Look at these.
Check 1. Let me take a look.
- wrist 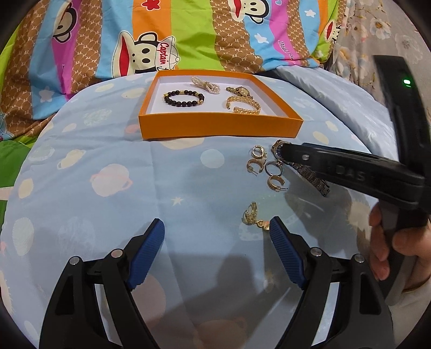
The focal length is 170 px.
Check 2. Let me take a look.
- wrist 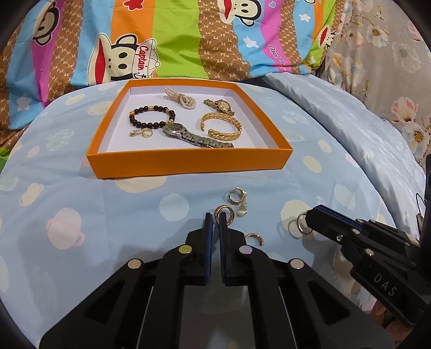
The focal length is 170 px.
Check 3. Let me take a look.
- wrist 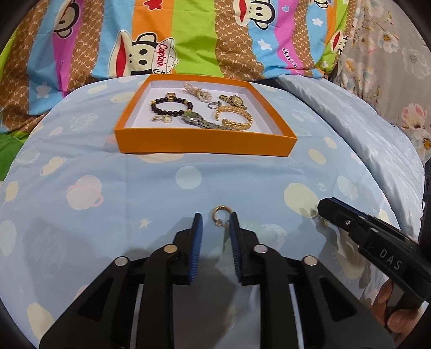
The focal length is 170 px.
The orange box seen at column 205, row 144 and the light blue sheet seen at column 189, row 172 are 3.4 cm apart.
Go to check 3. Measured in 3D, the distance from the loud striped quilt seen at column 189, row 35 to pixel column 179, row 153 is 46.2 cm.
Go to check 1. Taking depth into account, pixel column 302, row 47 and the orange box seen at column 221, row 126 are 79.5 cm apart.
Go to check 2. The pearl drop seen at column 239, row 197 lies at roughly 15.0 cm from the camera.
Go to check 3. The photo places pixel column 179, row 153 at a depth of 17.3 cm.
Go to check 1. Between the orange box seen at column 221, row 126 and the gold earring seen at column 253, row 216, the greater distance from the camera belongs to the orange box.
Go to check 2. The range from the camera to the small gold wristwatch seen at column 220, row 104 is 24.8 cm.
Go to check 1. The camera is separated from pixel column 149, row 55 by 37.2 cm.
